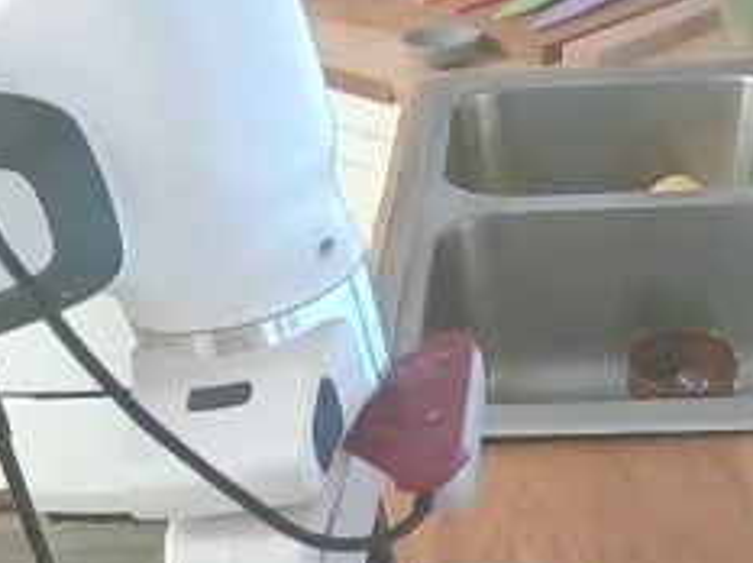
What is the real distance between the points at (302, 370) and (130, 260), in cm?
6.4
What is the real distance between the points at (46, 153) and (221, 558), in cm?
13.3
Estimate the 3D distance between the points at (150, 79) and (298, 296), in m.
0.08
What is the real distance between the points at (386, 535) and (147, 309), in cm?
18.2
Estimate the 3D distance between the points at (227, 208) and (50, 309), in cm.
6.7
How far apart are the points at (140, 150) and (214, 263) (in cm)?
4.2
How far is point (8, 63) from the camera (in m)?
0.38
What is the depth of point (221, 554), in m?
0.40
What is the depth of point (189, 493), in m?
0.39
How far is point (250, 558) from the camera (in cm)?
39.4
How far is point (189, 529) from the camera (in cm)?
40.2
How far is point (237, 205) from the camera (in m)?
0.39
